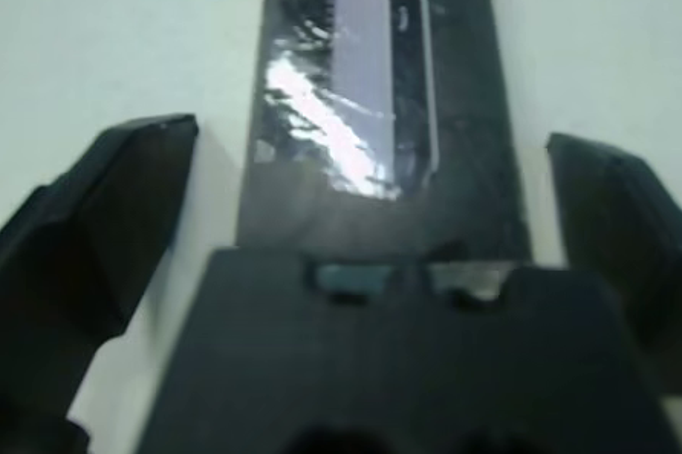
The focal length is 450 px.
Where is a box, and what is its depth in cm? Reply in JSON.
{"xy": [381, 158], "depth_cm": 9.1}
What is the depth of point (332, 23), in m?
0.104
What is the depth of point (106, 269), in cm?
7.8
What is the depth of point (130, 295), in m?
0.086
